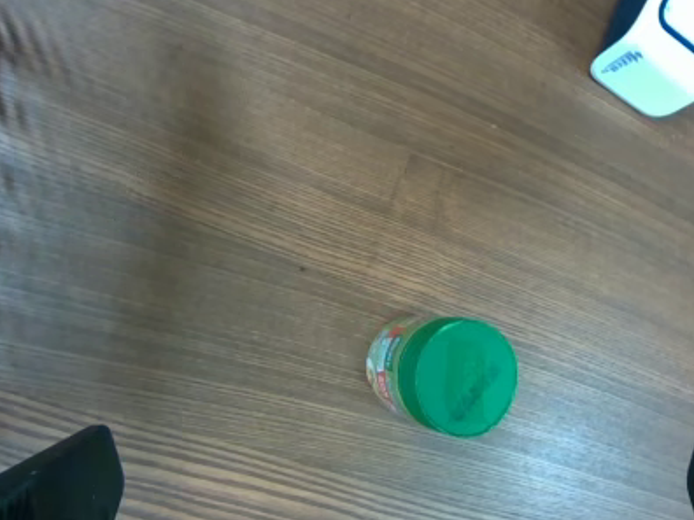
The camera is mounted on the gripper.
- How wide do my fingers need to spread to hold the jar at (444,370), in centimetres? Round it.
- 6 cm
